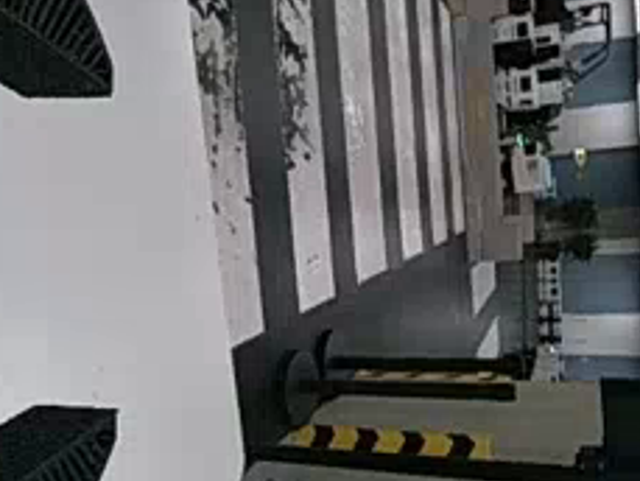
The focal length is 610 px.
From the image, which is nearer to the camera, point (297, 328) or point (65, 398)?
point (65, 398)

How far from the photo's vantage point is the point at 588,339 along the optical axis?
13906 millimetres

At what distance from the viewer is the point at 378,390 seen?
2355 mm

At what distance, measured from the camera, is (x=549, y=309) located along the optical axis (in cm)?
1394.6

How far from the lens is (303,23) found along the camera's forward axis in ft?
9.16

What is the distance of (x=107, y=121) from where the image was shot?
539 mm

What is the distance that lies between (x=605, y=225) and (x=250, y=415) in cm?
1298.8

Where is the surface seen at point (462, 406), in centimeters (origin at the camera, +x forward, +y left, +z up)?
(255.3, -60.7, -70.9)

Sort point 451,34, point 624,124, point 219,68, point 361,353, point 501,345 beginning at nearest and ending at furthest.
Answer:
point 219,68, point 361,353, point 451,34, point 501,345, point 624,124

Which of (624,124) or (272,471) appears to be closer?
(272,471)

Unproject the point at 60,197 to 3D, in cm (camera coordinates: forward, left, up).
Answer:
(48.8, 20.6, 3.4)

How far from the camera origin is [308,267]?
107.64 inches

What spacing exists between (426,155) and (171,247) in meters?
4.46

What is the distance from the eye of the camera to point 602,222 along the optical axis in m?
13.35

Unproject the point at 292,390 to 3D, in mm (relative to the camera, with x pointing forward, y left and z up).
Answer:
(2439, 111, -603)

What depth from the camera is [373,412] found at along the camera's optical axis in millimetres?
2564

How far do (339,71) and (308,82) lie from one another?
42.8cm

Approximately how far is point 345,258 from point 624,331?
12.65m

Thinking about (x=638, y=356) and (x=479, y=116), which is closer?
(x=479, y=116)

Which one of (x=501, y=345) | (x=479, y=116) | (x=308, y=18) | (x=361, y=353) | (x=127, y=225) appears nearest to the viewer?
(x=127, y=225)

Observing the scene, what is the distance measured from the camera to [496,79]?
28.629 ft

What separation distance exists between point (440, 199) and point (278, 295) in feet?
10.30

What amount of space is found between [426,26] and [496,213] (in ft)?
9.78
